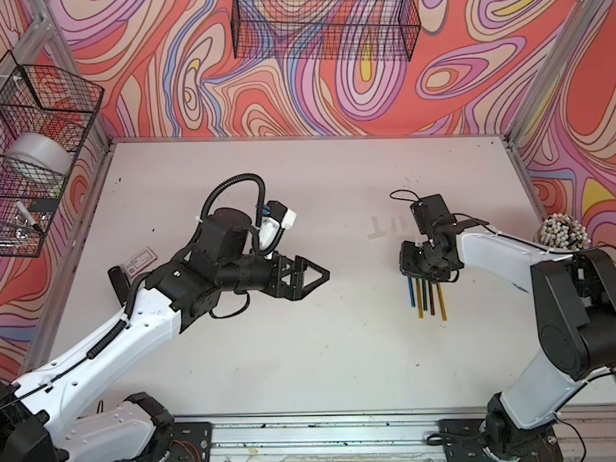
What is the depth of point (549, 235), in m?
0.816
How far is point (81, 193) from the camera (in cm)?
115.1
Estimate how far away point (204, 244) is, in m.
0.596
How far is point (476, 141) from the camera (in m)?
1.256
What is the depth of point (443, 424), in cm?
76.6
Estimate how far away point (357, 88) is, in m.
1.150
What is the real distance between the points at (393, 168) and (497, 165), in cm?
28.5
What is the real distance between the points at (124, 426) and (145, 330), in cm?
18.9
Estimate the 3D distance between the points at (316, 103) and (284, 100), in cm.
8.9
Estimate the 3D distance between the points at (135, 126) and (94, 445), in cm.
88.1
